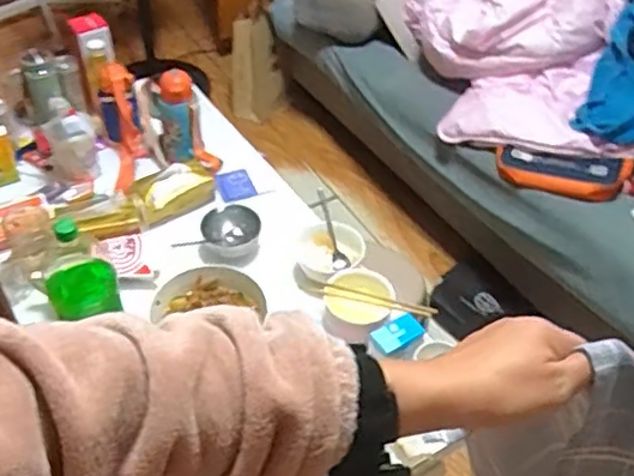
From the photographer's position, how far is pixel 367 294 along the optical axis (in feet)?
4.094

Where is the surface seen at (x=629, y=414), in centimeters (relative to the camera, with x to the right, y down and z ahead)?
(20.3, 11.4, 46.1)

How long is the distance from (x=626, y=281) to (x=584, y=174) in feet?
0.810

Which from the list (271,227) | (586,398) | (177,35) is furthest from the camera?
(177,35)

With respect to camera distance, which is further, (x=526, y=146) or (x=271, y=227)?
(x=526, y=146)

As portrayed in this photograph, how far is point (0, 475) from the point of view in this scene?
0.264 m

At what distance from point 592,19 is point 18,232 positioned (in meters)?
1.324

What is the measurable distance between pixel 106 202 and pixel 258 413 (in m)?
1.084

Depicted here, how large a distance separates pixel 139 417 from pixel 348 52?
5.749ft

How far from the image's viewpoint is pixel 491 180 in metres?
1.658

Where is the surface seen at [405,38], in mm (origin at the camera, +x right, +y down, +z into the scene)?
(233, -523, 1842)

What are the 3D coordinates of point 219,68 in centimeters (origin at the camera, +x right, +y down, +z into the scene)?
(-36.8, -63.9, 264.6)

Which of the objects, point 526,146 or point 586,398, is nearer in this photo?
point 586,398

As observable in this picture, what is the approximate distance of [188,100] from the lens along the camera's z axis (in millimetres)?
1472

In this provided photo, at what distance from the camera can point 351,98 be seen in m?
2.028

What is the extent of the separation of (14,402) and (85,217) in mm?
1085

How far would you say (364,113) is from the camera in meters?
2.014

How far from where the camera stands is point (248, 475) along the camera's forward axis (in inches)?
13.99

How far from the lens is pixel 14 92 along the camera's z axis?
1.637m

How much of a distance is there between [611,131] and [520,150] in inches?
7.61

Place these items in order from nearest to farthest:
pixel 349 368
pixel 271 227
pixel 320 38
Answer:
pixel 349 368 → pixel 271 227 → pixel 320 38

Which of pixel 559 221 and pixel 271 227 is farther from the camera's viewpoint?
pixel 559 221

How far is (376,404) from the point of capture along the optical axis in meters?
0.383
